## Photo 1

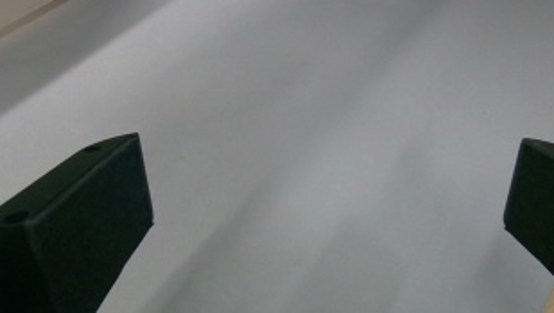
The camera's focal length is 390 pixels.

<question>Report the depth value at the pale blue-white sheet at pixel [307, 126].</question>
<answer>Approximately 149 millimeters</answer>
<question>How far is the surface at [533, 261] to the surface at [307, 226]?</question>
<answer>Approximately 75 millimeters</answer>
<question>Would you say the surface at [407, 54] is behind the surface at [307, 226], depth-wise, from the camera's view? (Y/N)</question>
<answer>Y</answer>
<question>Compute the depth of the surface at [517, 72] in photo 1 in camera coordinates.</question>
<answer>Approximately 161 millimeters</answer>
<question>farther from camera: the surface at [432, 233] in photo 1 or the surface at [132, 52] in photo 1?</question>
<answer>The surface at [132, 52] in photo 1</answer>
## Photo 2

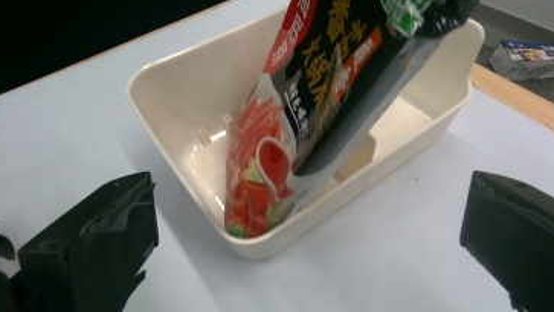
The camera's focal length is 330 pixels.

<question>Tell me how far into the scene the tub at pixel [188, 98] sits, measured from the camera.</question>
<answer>Approximately 268 millimeters</answer>
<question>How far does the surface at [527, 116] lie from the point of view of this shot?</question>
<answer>Approximately 330 millimeters</answer>
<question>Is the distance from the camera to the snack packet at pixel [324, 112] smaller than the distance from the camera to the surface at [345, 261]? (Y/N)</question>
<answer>Y</answer>
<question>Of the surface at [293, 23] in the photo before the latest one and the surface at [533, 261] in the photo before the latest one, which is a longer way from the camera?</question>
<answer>The surface at [293, 23] in the photo before the latest one</answer>
